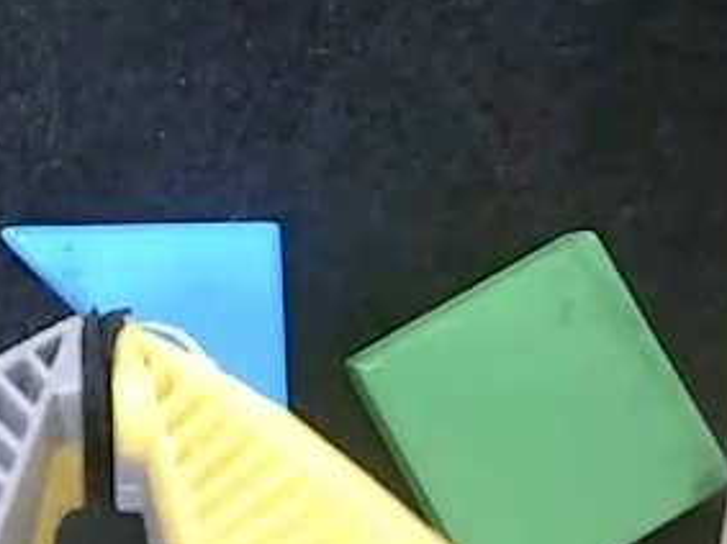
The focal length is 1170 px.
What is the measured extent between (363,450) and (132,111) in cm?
5.2

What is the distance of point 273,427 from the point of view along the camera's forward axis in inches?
4.46

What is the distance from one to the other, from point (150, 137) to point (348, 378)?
3.9 cm

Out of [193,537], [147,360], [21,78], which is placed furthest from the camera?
[21,78]

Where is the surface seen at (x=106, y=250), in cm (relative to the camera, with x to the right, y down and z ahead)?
(-3.1, -0.2, 13.9)

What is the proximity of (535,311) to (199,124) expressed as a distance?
0.05m

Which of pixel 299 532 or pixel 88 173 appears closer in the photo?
pixel 299 532

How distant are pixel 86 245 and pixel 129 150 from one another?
0.01 m

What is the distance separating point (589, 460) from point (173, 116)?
0.216 ft

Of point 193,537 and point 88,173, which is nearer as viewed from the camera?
point 193,537

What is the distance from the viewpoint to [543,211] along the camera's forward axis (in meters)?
0.16

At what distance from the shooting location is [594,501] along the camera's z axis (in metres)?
0.15

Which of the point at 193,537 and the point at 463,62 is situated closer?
the point at 193,537

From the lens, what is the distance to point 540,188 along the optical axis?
158mm

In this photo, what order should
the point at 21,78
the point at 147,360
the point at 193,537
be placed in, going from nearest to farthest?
the point at 193,537, the point at 147,360, the point at 21,78

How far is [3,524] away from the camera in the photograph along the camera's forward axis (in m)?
0.10

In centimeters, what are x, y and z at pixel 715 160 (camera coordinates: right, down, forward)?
(4.5, -1.5, 16.4)

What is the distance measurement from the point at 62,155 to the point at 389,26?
0.05 metres

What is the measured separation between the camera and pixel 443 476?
0.478 feet

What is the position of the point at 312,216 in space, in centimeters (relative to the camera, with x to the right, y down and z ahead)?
(-0.6, -0.7, 15.1)

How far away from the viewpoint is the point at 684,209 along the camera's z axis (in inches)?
6.39

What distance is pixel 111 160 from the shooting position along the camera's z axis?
0.476ft

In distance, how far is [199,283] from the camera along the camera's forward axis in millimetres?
140
